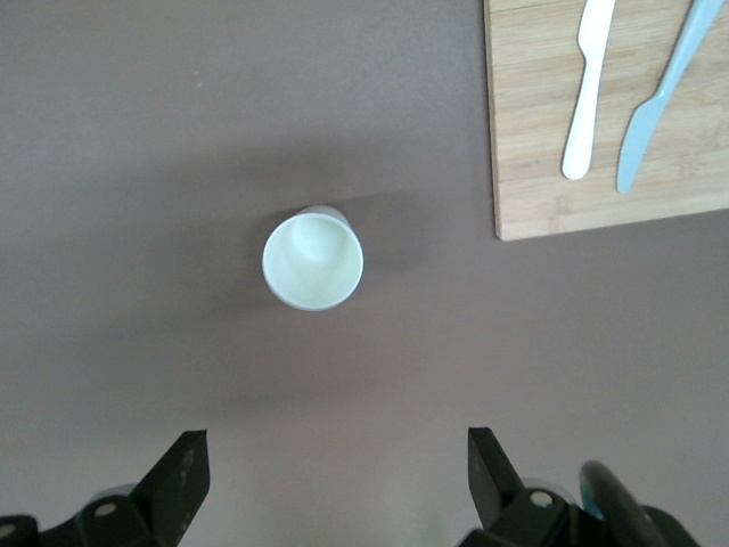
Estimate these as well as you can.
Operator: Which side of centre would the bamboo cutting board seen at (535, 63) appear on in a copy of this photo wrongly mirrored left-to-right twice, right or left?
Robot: Right
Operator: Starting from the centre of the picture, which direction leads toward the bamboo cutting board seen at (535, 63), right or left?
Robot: Right
